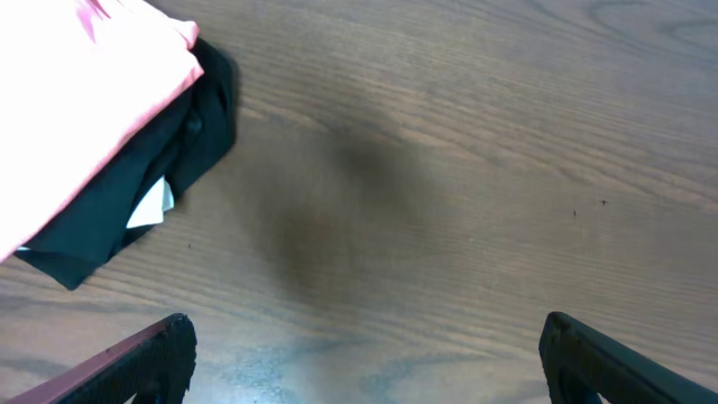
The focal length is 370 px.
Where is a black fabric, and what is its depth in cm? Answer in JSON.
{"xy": [183, 141], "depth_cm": 28.5}
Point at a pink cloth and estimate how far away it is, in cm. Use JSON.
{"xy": [98, 65], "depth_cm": 21.5}
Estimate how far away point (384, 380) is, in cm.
28.9
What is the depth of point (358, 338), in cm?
29.7
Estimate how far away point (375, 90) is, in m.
0.377
